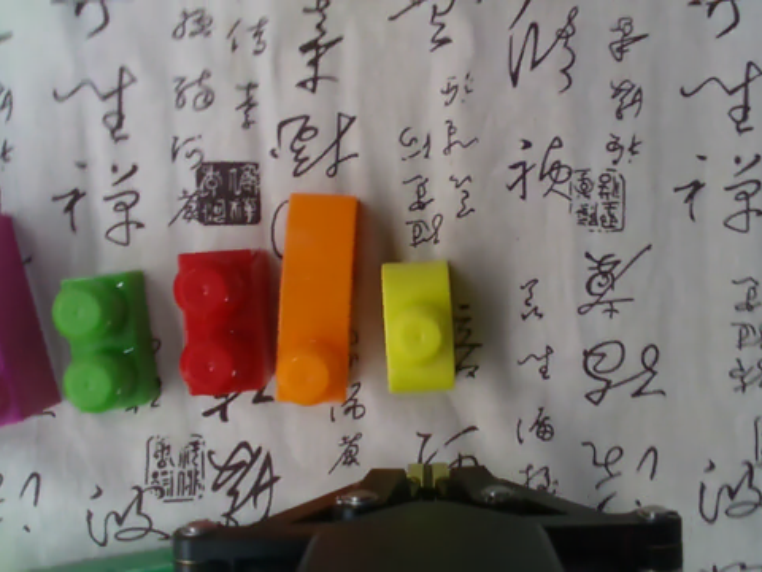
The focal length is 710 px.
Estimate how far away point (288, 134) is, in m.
0.345
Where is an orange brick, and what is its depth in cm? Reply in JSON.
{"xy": [315, 315], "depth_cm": 31.3}
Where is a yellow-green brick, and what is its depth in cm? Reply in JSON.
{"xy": [416, 280], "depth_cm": 32.1}
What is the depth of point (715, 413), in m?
0.364
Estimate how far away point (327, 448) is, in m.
0.354
